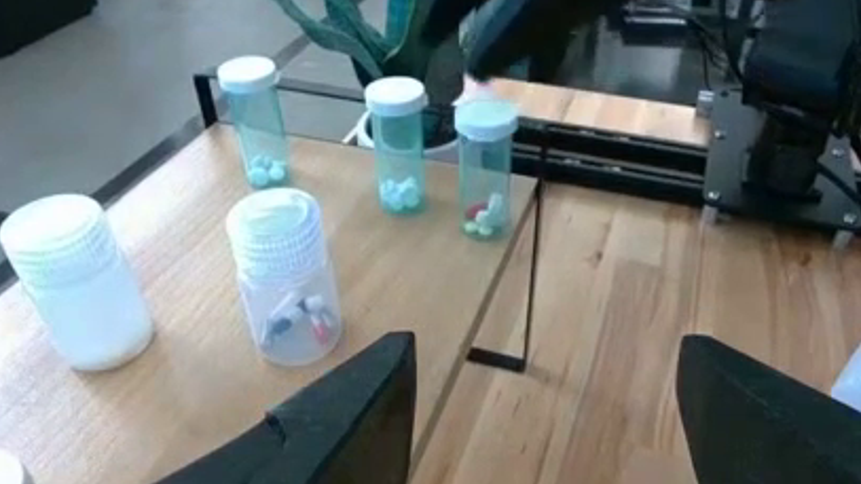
Question: If the white cap at (246, 75) slid a bit leftward in the camera's view, would the room between it and the gripper become larger or smaller? Format: JSON
Answer: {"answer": "larger"}

Question: Counting everything to the gripper's left as seen by the camera, is the bottle at (58, 242) one of the things counted? Format: JSON
Answer: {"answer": "yes"}

Question: Is this statement true or false: the bottle at (58, 242) is not to the left of the white cap at (246, 75)? Format: JSON
Answer: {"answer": "false"}

